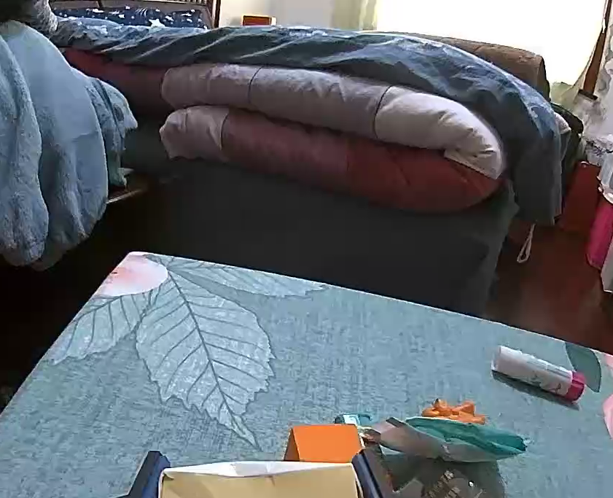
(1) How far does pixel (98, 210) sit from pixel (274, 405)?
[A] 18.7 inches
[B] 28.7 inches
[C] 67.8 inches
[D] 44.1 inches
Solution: [A] 18.7 inches
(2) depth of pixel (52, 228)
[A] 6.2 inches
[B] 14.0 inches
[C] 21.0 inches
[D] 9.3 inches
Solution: [C] 21.0 inches
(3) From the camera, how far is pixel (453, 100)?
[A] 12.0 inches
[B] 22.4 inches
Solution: [B] 22.4 inches
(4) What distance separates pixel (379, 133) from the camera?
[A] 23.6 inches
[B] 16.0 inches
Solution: [A] 23.6 inches
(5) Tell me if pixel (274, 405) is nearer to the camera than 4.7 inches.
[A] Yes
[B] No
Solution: [B] No
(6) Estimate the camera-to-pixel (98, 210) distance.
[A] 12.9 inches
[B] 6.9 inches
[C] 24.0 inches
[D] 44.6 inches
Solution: [C] 24.0 inches
